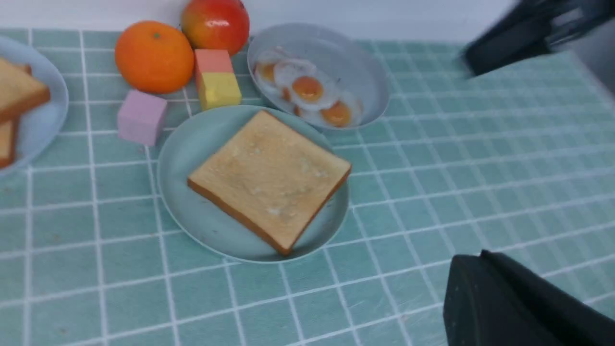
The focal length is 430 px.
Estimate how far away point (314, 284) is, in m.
0.404
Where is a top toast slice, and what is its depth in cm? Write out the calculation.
Location: (270, 178)
Opposite edges: (225, 143), (318, 210)
Span in pixels = sqrt((318 - 225)**2 + (210 - 143)**2) = 115 px
True span ~ 11.7 cm
Depth = focal length * true span / span in pixels = 430 * 11.7 / 115 = 43.7 cm
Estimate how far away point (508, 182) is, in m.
0.591
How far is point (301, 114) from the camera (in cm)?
51.9
